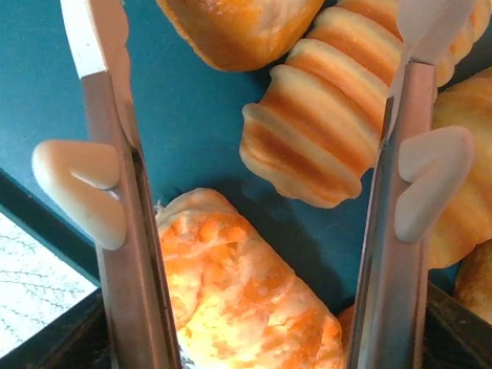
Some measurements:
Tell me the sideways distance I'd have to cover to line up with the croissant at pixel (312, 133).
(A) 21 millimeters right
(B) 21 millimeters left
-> A
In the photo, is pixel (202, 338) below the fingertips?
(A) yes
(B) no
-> A
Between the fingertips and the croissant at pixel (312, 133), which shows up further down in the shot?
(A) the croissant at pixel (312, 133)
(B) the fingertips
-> B
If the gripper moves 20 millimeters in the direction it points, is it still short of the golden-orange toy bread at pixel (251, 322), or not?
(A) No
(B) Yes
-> B
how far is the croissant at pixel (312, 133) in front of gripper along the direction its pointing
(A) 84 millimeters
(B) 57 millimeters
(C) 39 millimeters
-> A
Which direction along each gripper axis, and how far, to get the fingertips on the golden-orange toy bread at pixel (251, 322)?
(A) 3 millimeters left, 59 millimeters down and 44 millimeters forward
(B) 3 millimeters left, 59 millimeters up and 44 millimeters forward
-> A
